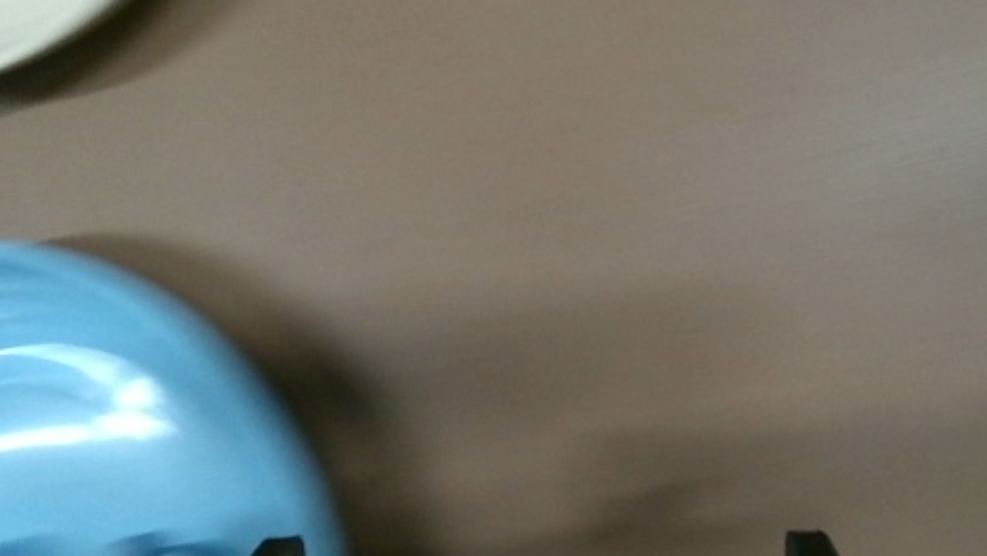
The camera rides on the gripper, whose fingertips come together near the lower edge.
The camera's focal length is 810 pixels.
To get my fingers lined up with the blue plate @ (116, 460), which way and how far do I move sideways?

left: 12.0 cm

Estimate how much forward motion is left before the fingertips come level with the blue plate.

roughly 5.5 cm

